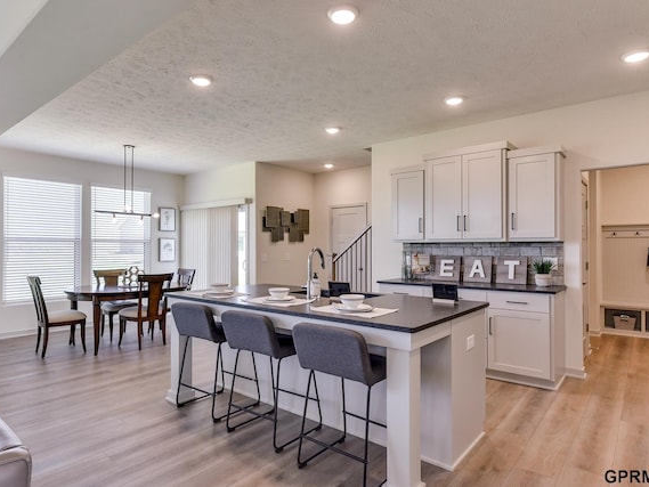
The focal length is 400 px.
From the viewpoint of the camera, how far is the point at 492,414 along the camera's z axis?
3.10m

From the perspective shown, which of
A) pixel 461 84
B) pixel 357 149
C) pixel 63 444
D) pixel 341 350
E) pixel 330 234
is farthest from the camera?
pixel 330 234

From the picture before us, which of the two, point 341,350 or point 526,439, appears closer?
point 341,350

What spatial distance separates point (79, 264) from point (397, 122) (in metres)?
5.35

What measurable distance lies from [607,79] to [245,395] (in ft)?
13.3

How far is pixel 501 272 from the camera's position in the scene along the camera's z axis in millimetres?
4419

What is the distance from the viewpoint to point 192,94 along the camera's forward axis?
365cm

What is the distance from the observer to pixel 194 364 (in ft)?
14.1

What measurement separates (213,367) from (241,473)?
200 centimetres

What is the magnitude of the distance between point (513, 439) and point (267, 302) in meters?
1.87

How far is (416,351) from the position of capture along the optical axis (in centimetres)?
207

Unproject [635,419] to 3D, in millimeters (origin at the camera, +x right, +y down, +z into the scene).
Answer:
(2263, 1278, 2976)

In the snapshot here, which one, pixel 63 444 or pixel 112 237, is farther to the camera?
pixel 112 237

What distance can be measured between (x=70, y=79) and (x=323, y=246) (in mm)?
5339

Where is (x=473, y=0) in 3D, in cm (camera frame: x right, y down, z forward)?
(85, -138, 230)

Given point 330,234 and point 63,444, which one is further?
point 330,234

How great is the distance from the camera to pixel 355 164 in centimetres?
689

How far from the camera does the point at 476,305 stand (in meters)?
2.63

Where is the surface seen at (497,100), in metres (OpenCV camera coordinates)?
(1.65, -1.35, 3.86)

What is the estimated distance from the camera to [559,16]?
8.10ft

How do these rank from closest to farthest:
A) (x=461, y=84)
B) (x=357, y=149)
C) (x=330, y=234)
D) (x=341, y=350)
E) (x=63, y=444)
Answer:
(x=341, y=350) → (x=63, y=444) → (x=461, y=84) → (x=357, y=149) → (x=330, y=234)

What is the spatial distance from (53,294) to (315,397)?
518 cm

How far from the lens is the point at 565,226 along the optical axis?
4.08 metres
